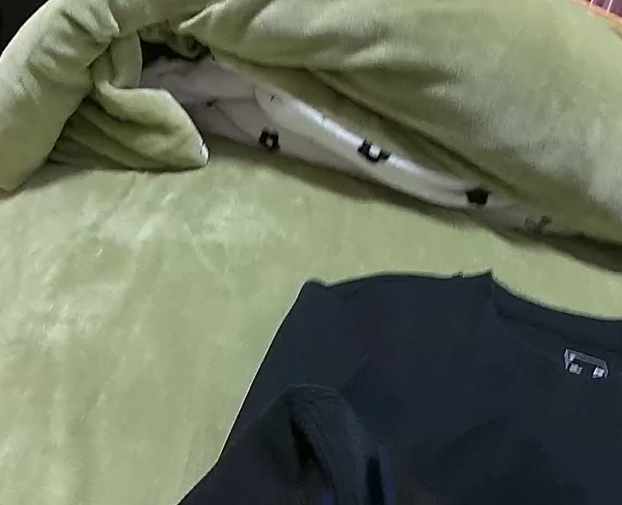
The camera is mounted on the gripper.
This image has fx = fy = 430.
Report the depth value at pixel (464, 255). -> approximately 340 mm
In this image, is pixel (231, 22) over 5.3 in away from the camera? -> yes
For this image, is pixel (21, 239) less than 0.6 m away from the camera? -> yes
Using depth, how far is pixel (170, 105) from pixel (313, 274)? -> approximately 218 mm
